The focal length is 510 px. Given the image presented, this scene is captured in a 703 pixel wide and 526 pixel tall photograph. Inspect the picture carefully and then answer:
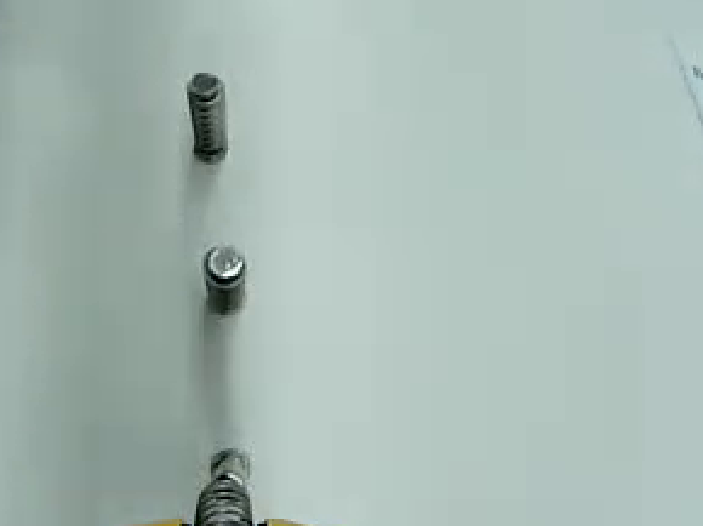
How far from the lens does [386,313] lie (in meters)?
0.245

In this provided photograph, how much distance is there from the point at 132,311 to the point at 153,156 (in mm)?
81

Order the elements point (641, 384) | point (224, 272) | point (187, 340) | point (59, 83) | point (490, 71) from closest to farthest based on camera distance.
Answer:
1. point (224, 272)
2. point (187, 340)
3. point (59, 83)
4. point (641, 384)
5. point (490, 71)

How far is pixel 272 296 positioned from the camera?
0.235 m

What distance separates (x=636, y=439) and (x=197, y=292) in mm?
264

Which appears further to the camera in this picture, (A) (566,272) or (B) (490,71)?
(B) (490,71)

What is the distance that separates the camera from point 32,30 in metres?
0.247

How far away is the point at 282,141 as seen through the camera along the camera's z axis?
258 mm

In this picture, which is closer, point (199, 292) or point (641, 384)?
point (199, 292)

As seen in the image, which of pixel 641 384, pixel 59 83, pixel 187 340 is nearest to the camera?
pixel 187 340

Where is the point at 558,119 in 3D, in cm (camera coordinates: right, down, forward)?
(13.9, -9.1, 30.7)

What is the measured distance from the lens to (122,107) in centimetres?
24.5

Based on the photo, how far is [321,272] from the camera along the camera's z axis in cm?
24.3

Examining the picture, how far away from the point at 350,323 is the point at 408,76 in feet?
0.493

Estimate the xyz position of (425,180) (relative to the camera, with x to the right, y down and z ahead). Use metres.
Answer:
(0.040, -0.043, 0.270)

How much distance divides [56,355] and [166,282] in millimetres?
63

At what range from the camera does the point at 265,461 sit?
214 millimetres

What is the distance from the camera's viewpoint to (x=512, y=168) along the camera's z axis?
286mm

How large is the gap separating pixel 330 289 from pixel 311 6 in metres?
0.179

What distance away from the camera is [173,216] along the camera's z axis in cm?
23.4

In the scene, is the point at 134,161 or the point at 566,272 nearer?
the point at 134,161

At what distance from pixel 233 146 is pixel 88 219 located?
0.270ft

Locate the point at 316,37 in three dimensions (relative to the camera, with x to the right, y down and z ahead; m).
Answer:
(-0.015, -0.133, 0.283)
